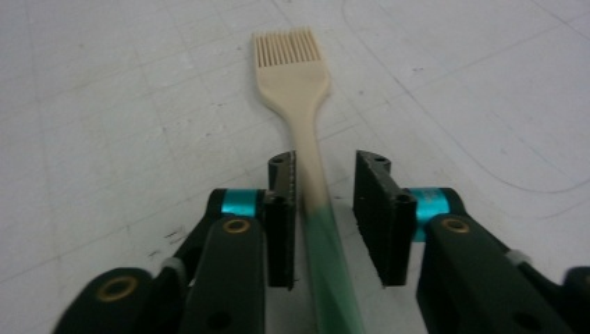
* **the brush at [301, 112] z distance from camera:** 0.126 m
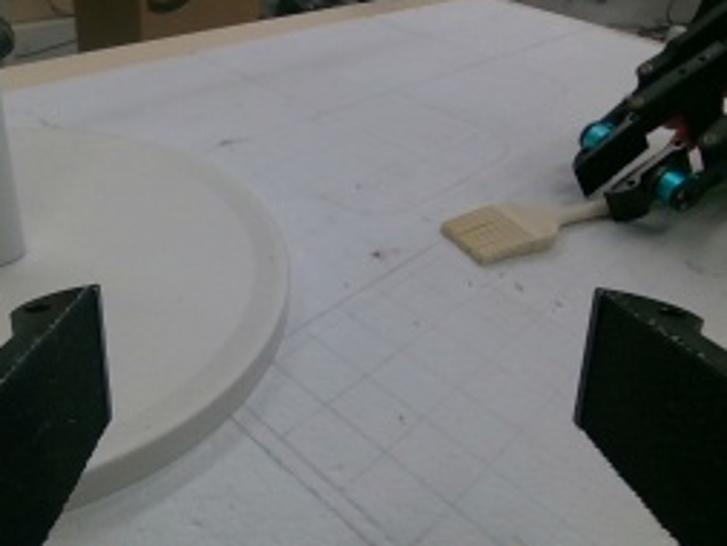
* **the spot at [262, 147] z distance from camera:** 0.335 m
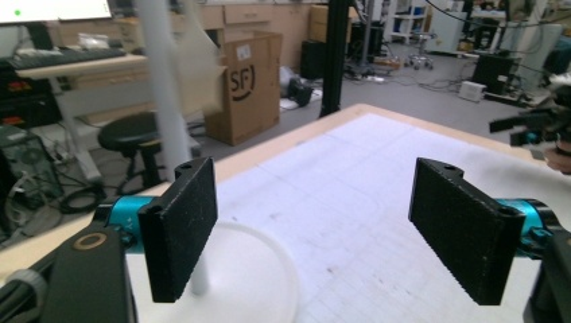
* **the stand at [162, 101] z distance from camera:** 0.203 m
